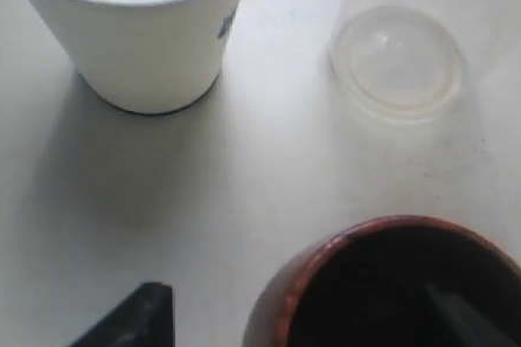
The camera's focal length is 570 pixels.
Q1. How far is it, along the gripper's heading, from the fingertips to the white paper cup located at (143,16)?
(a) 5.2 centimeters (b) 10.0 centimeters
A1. a

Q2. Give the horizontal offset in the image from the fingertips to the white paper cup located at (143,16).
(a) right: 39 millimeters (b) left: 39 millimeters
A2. b

